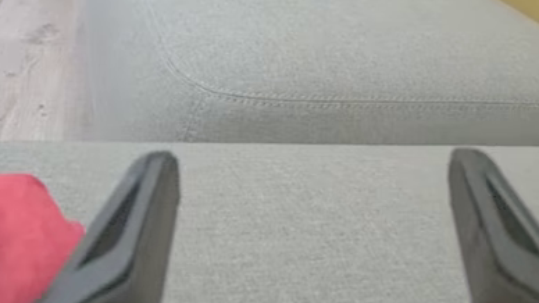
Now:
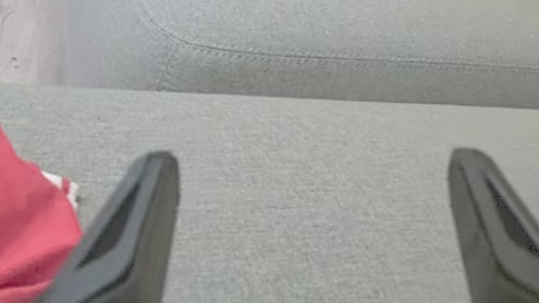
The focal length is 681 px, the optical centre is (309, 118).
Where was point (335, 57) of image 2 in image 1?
[357, 101]
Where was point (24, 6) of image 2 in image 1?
[49, 54]
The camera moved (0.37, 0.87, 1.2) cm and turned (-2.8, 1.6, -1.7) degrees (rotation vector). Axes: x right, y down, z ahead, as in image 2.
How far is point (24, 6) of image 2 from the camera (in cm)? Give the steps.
Same point in image 1: (49, 54)
Lens distortion: small
Corrected for the turn = (49, 54) rotated by (2.8, -1.6, 1.7) degrees = (28, 11)
Parallax in y = 11 - 6 = 5 px, too small to triangulate
Depth by eye ≈ 132.7 cm
